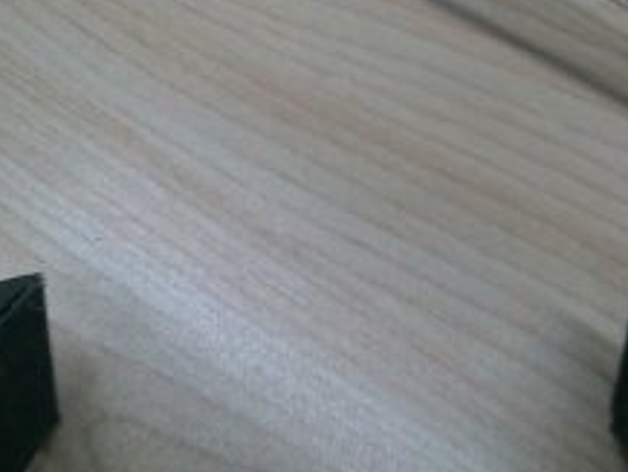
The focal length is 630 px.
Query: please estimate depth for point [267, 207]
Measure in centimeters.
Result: 11.4 centimeters
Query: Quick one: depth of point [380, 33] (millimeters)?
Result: 134 millimeters
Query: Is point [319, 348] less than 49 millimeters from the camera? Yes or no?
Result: no
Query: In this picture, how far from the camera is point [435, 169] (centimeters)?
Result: 11.9 centimeters
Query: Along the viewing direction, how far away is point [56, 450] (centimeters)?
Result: 9.3 centimeters
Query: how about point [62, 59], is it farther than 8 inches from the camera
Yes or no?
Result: no
